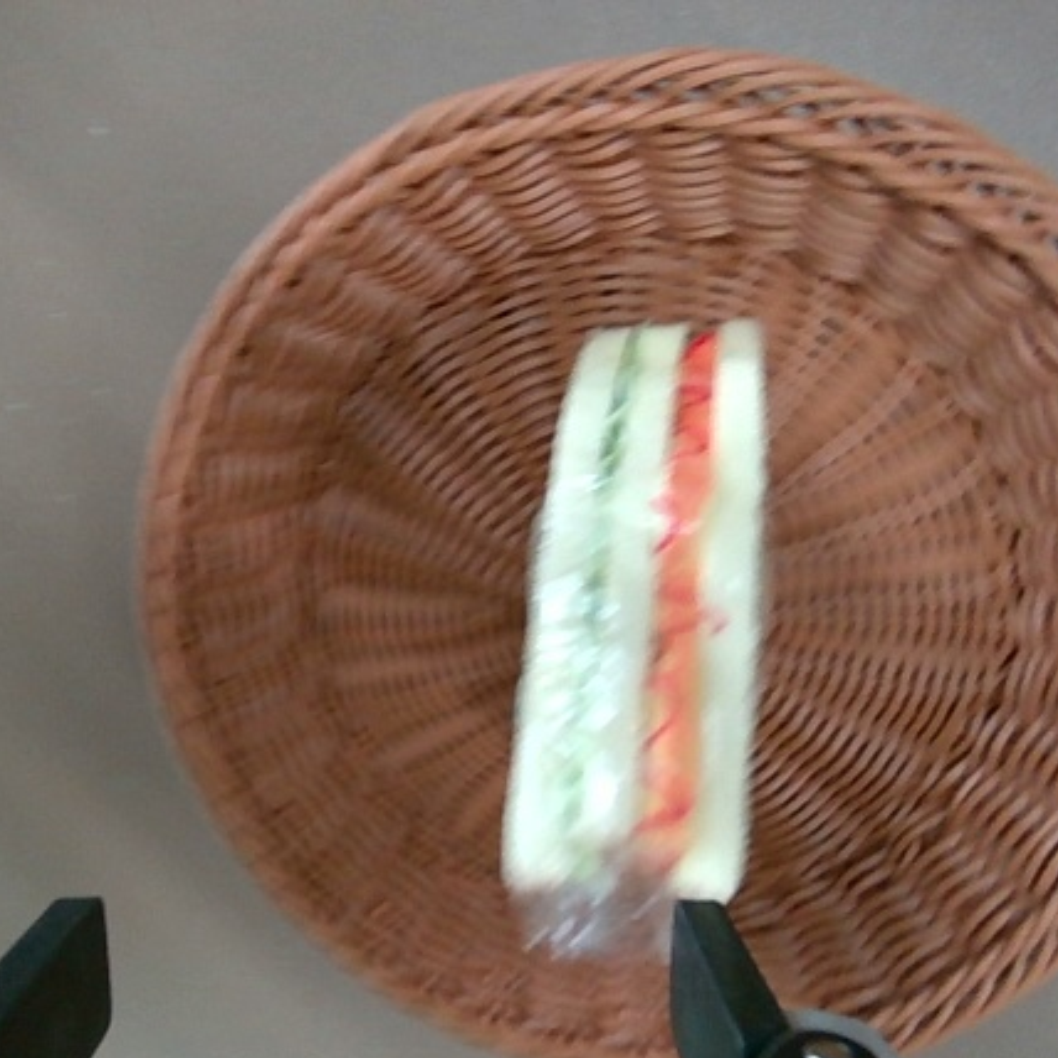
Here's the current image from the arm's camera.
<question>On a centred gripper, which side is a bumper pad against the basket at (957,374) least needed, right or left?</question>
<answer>left</answer>
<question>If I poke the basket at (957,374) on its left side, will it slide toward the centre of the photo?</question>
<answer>no</answer>
